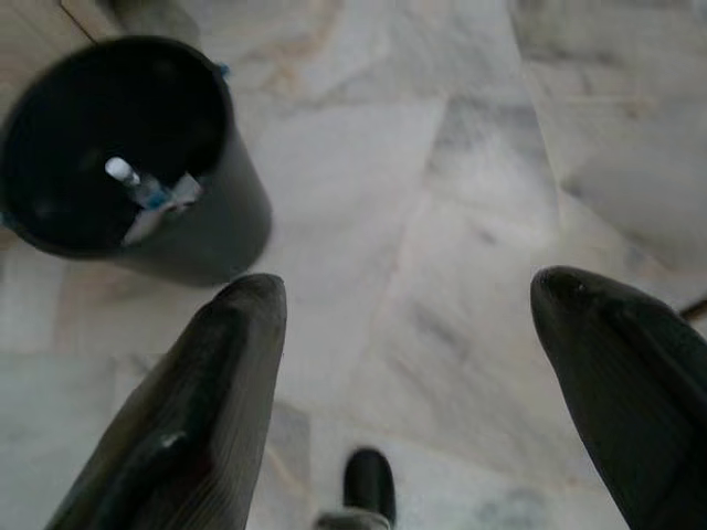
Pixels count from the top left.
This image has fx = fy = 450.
the surface at (415,76) depth value: 0.819 m
camera range to the surface at (555,502): 0.626 m
direct distance the small bottle at (135,186)–the surface at (555,502): 0.793 m
measured depth of the small bottle at (135,186): 0.724 m
Distance (the surface at (426,250), the surface at (276,28)): 0.530 m
